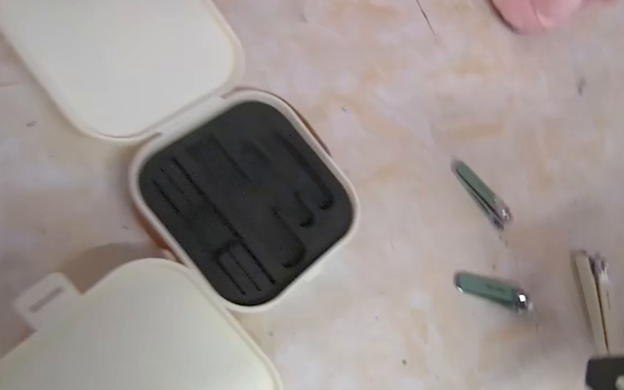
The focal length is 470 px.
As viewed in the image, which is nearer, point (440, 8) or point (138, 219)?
point (138, 219)

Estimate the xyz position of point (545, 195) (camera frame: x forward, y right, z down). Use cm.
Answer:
(35.9, 18.2, 0.1)

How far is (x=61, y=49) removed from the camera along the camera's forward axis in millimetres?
259

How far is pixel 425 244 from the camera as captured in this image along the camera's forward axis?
1.007ft

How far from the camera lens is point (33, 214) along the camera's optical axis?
243 millimetres

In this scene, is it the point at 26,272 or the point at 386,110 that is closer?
the point at 26,272

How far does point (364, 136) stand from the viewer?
1.066ft

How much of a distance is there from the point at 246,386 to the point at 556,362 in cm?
21.2

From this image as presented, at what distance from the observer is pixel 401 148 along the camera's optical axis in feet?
1.08

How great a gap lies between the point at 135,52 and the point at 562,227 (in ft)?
1.03

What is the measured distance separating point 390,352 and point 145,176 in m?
0.16

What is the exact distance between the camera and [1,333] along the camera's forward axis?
0.22 m

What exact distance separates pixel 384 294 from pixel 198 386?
4.67 inches

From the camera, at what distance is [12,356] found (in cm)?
19.5

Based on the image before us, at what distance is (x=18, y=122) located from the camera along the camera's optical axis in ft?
0.85

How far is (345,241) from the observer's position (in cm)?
26.9

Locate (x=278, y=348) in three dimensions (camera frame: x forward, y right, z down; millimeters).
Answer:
(252, -17, 78)

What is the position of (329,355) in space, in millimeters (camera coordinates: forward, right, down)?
(259, 11, 84)

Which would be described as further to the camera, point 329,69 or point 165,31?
point 329,69

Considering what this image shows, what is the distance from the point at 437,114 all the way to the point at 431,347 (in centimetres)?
16.3

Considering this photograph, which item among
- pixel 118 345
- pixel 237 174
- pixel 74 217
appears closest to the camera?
pixel 118 345

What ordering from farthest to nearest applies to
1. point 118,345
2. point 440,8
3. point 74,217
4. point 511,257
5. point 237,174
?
point 440,8 → point 511,257 → point 237,174 → point 74,217 → point 118,345

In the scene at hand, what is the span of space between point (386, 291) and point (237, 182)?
0.11 metres
